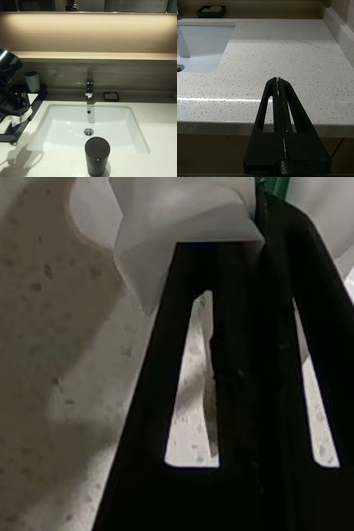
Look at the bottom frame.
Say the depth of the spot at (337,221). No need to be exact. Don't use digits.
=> Fourteen centimetres
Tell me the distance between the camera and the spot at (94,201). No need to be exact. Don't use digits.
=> Twenty-seven centimetres
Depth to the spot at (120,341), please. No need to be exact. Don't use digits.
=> Twenty-nine centimetres
